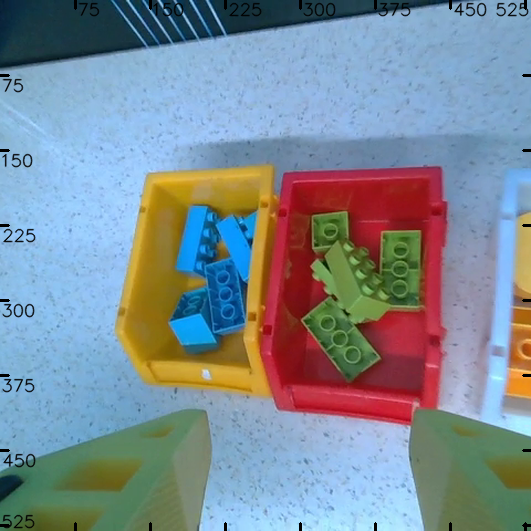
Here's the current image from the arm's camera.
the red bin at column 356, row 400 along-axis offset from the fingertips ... 6.7 in.
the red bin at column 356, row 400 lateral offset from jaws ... 1.4 in right.
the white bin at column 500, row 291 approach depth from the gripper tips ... 6.7 in.
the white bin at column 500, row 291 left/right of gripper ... Right.
